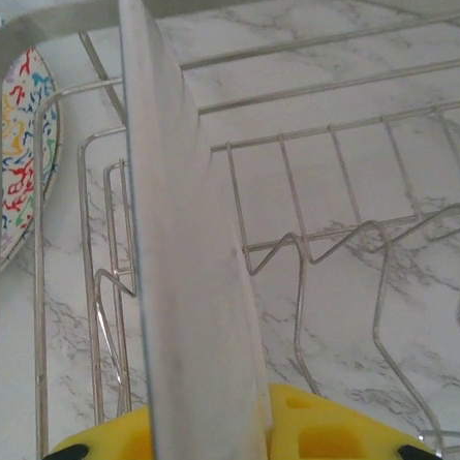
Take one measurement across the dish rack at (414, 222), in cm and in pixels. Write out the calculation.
Physical size: about 22.6 cm
Endpoints: (385, 71), (459, 455)
Size in pixels = sqrt((459 - 385)^2 + (455 - 71)^2) = 391 px
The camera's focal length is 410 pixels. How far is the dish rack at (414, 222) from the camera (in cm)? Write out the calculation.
Depth = focal length * physical size / size in pixels = 410 * 22.6 / 391 = 23.7 cm
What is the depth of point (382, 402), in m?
0.210
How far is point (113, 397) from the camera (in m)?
0.220
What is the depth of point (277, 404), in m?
0.078
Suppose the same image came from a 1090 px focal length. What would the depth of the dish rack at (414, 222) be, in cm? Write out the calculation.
Depth = focal length * physical size / size in pixels = 1090 * 22.6 / 391 = 63.0 cm
